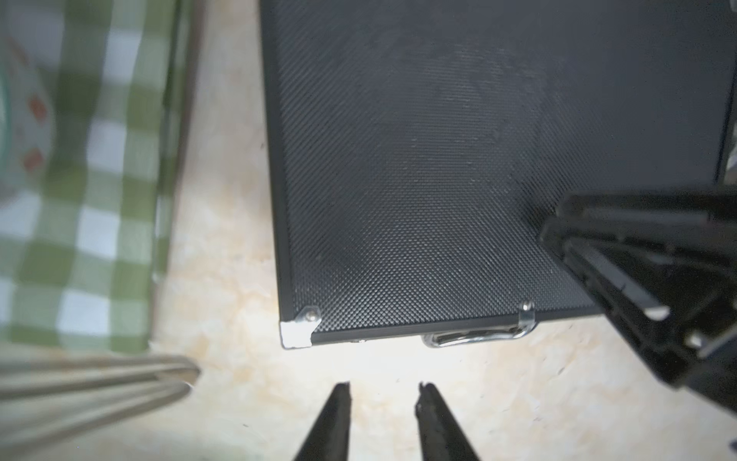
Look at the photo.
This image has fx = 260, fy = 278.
the move, not forward, that aims the claw at the black case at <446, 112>? No need to be exact. Write numbers in words.
four centimetres to the right, eight centimetres up
To aim at the green checked cloth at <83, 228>, must I shift up or down in what my camera sees?
up
Depth to the black case, please. No need to be exact. Write numbers in words.
thirteen centimetres
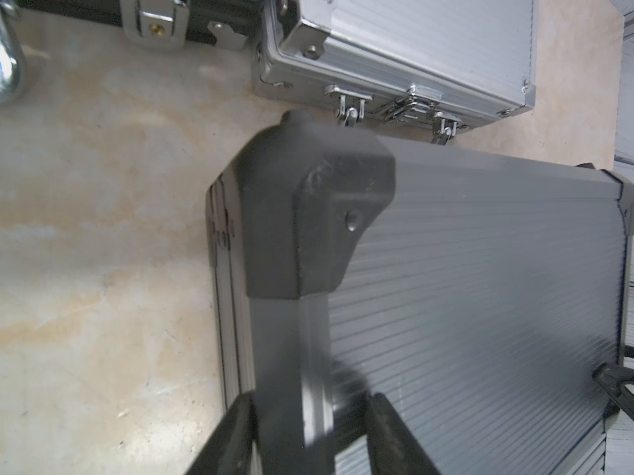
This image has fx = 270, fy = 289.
the move, not forward, that aims the claw at the latch at <350, 111>? No need to be exact. Write numbers in words.
three centimetres to the right, eight centimetres up
Depth to the latch at <350, 111>, please. No need to be exact. Write numbers in words.
sixteen centimetres
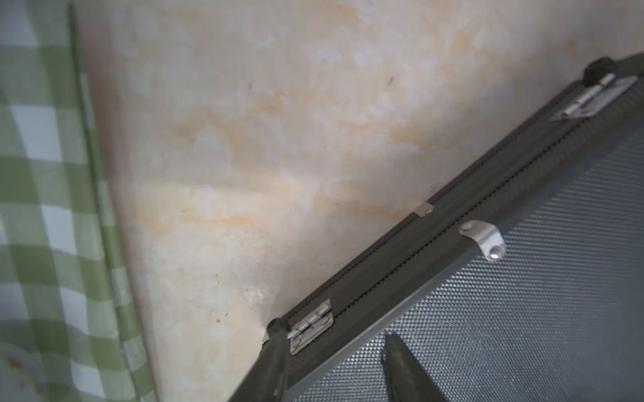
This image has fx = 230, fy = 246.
the move, not forward, that aims the claw at the black case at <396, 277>? No need to be exact. Write numbers in words.
four centimetres to the right, zero centimetres up
Depth to the green checked cloth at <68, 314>, please. No need to be exact. Write numbers in words.
thirteen centimetres
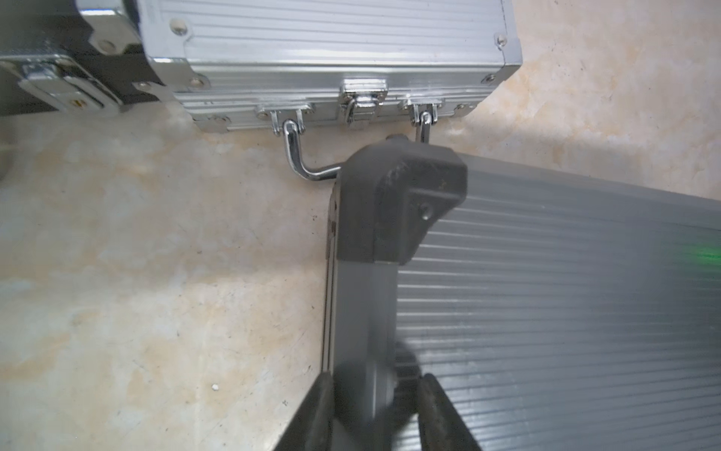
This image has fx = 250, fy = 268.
the move, not forward, that aims the claw at the silver case at <246, 58>? No need to be exact. Write numbers in words.
five centimetres to the left, ten centimetres up
Depth to the silver latch at <364, 93>, please. No need to be exact. Write numbers in words.
fourteen centimetres
